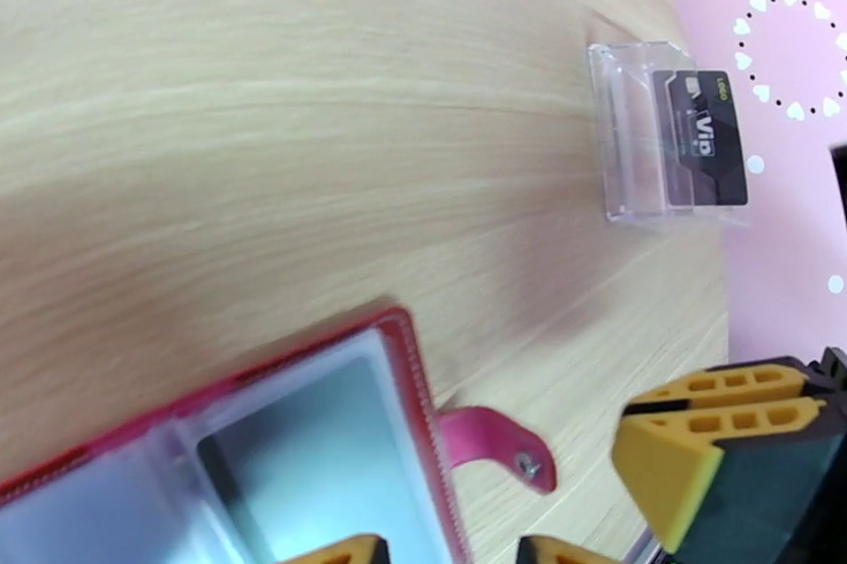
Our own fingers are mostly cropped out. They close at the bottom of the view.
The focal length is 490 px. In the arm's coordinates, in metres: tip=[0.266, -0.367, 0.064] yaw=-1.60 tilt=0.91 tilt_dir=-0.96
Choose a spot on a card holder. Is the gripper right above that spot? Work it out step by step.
Card holder: at (323, 446)
Going straight down, the gripper lands at: (328, 495)
Error right in the image ≈ -0.001 m
Error up in the image ≈ 0.014 m
Image right, in the arm's axes = (cos(yaw), sin(yaw)) = (cos(-1.60), sin(-1.60)) = (-0.029, -1.000)
Image up, in the arm's axes = (-sin(yaw), cos(yaw)) = (1.000, -0.029)
Move = error right * image right + error up * image up = -0.001 * (-0.029, -1.000) + 0.014 * (1.000, -0.029) = (0.014, 0.001) m
Goal = tip + move = (0.266, -0.367) + (0.014, 0.001) = (0.280, -0.366) m
Length of the move = sqrt(0.014^2 + 0.001^2) = 0.014 m
Lined up (within 0.02 m)? 0.014 < 0.02, so yes
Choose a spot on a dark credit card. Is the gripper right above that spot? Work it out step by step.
Dark credit card: at (697, 120)
Going straight down, the gripper lands at: (328, 495)
Error right in the image ≈ 0.211 m
Error up in the image ≈ 0.168 m
Image right, in the arm's axes = (cos(yaw), sin(yaw)) = (cos(-1.60), sin(-1.60)) = (-0.029, -1.000)
Image up, in the arm's axes = (-sin(yaw), cos(yaw)) = (1.000, -0.029)
Move = error right * image right + error up * image up = 0.211 * (-0.029, -1.000) + 0.168 * (1.000, -0.029) = (0.162, -0.216) m
Goal = tip + move = (0.266, -0.367) + (0.162, -0.216) = (0.428, -0.583) m
Length of the move = sqrt(0.162^2 + (-0.216)^2) = 0.270 m
Lined up (within 0.02 m)? 0.270 >= 0.02, so no
